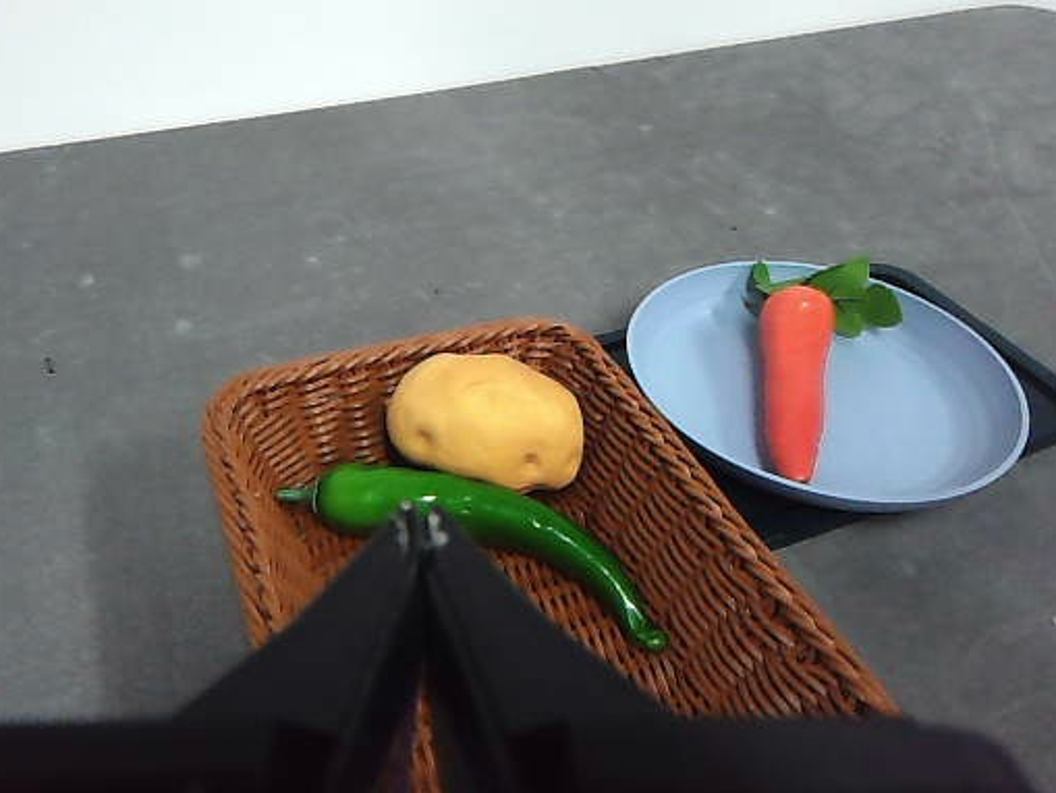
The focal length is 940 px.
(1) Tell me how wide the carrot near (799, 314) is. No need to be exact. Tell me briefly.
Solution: Best guess: 1 inch.
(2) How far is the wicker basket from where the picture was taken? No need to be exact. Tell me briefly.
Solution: About 14 inches.
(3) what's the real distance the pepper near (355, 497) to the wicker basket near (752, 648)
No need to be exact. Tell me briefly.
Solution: Just about 7 inches.
